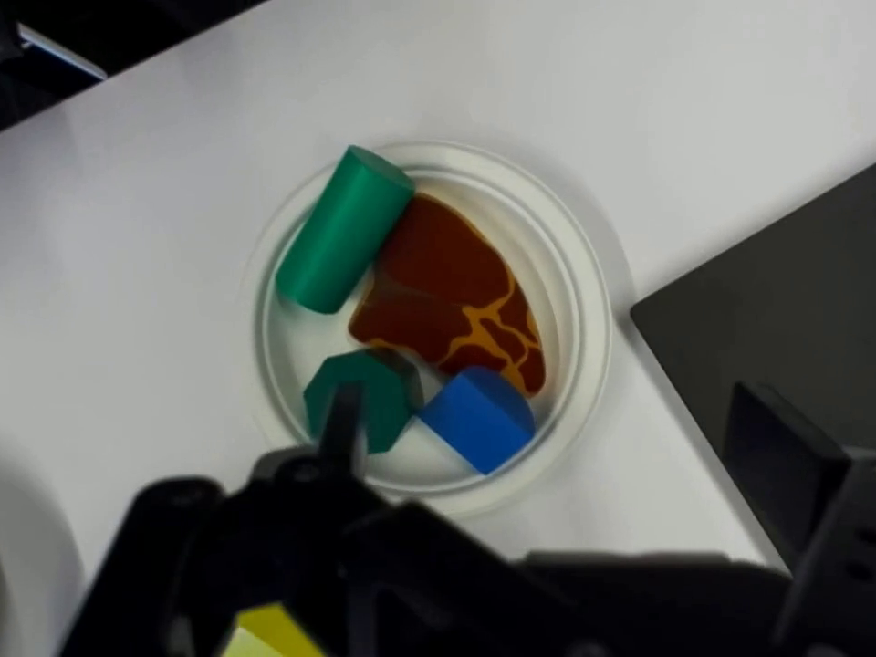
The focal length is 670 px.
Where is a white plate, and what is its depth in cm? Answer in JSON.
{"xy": [595, 320], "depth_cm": 25.9}
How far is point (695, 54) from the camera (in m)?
0.257
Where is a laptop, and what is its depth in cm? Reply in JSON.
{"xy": [852, 274], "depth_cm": 24.5}
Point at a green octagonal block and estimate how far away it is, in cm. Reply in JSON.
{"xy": [384, 402], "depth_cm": 24.0}
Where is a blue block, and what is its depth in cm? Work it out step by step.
Position in the image: (481, 421)
Endpoints: (446, 384), (519, 453)
Size in pixels = sqrt((519 - 446)**2 + (453 - 384)**2) = 100 px
Real size ~ 3.7 cm
Distance = focal length * real size / size in pixels = 670 * 3.7 / 100 = 24.8 cm
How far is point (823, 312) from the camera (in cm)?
24.7
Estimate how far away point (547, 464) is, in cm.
25.8
